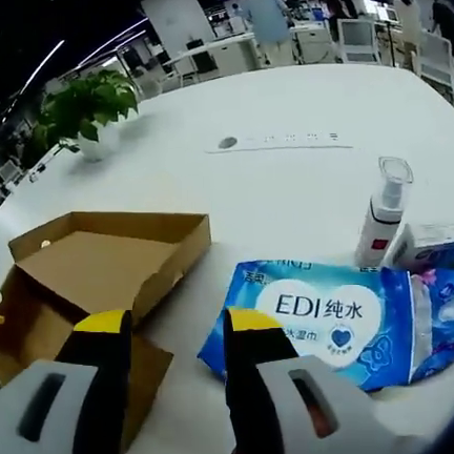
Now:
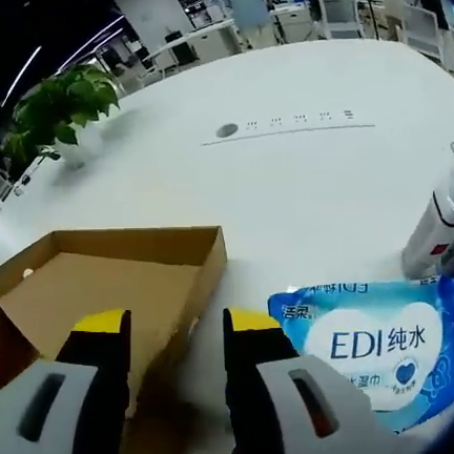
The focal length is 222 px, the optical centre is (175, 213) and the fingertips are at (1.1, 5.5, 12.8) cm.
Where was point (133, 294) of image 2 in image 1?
[133, 266]
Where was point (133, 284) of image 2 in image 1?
[137, 253]
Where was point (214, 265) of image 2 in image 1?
[198, 241]
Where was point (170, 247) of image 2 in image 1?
[168, 228]
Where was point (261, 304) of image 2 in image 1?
[230, 274]
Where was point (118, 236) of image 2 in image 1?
[129, 217]
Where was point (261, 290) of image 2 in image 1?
[232, 265]
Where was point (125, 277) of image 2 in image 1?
[131, 249]
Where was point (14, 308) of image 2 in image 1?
[32, 269]
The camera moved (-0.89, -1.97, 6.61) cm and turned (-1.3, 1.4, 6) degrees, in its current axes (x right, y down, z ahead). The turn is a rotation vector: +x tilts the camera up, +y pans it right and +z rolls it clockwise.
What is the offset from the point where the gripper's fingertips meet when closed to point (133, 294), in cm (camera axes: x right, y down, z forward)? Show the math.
Match in image 1: (133, 266)
Lens distortion: too large to triangulate
Depth by eye ≈ 19.8 cm
Right of the camera ≈ -3.9 cm
Down from the camera ≈ 7.7 cm
From the fingertips = (right, down, depth) - fingertips = (-3.9, 7.7, 19.8) - (1.1, 5.5, 12.8) = (-5.0, 2.2, 7.0) cm
Would the fingertips close on that exact spot? no
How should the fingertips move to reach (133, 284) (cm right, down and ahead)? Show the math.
Match in image 1: (137, 253)
Lens distortion: small
With the camera's turn undone = (137, 253) rotated by (1.3, -1.4, -6) degrees = (136, 252)
Disparity in y = 252 - 284 = -32 px
Pixels from centre = 252 - 213 = 39 px
Depth = (focal length · move down - pixels from centre · move ahead) / disparity = (222 · (-1.97) - 39 · 6.61) / (-32) = (-437.34 - 257.79) / (-32) = -695.13 / (-32) = 21.7 cm
Right of the camera ≈ -4.3 cm
Down from the camera ≈ 7.2 cm
From the fingertips = (right, down, depth) - fingertips = (-4.3, 7.2, 21.7) - (1.1, 5.5, 12.8) = (-5.4, 1.7, 8.9) cm
Would the fingertips close on that exact spot? no
